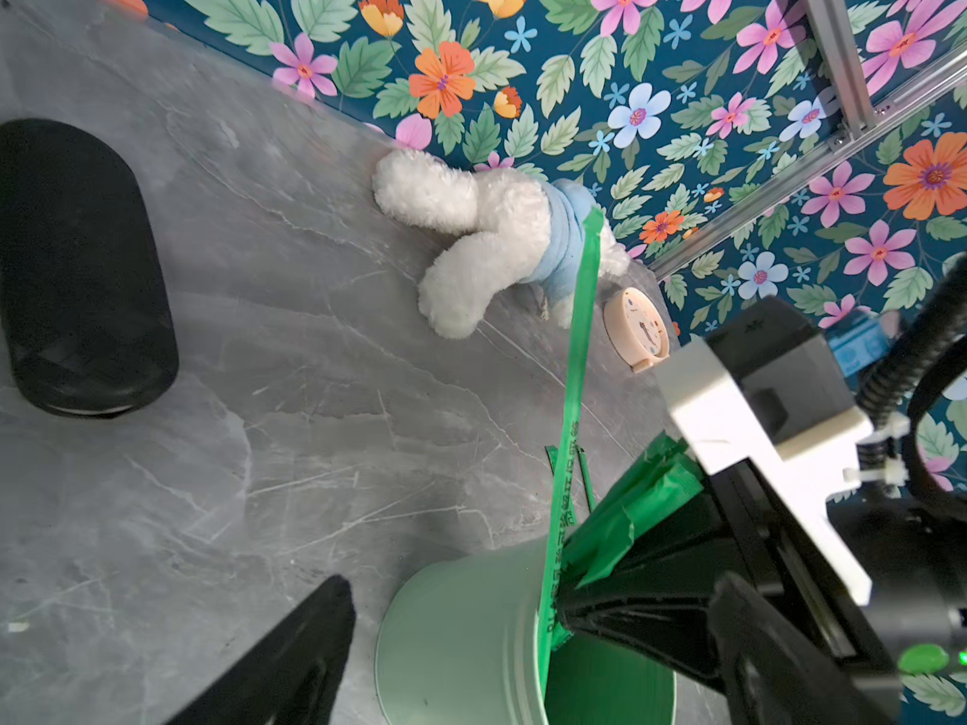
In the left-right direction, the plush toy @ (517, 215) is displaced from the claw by 2.3 centimeters to the left.
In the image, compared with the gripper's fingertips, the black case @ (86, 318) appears higher.
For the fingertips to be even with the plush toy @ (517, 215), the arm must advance 36.6 centimeters.
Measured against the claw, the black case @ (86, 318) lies left.
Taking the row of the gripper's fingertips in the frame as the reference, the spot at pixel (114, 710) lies below it.
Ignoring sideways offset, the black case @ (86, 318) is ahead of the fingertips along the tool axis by 13.0 centimeters.
